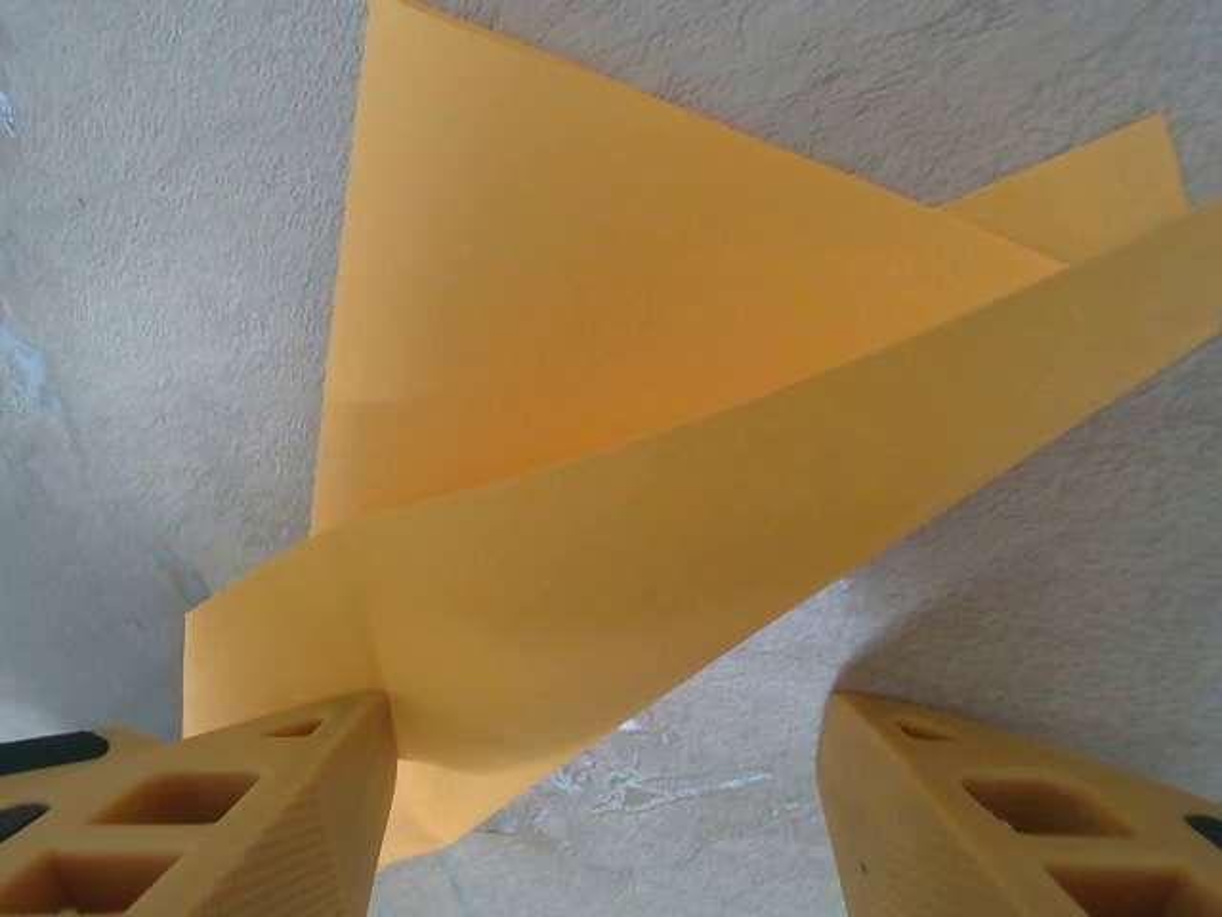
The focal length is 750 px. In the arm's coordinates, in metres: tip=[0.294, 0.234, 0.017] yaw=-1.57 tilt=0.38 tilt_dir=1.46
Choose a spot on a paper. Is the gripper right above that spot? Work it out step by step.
Paper: pixel (631, 383)
Spot straight below the gripper: (612, 725)
Offset right in the picture ~ 0.001 m
Offset up in the picture ~ 0.045 m
Picture right, in the arm's axes = (cos(yaw), sin(yaw)) = (cos(-1.57), sin(-1.57)) = (0.001, -1.000)
Picture up, in the arm's axes = (-sin(yaw), cos(yaw)) = (1.000, 0.001)
Move = offset right * picture right + offset up * picture up = 0.001 * (0.001, -1.000) + 0.045 * (1.000, 0.001) = (0.045, -0.001) m
New position = tip + move = (0.294, 0.234) + (0.045, -0.001) = (0.339, 0.233) m
Length of the move = sqrt(0.045**2 + (-0.001)**2) = 0.045 m
Lined up (within 0.02 m)? 0.045 >= 0.02, so no
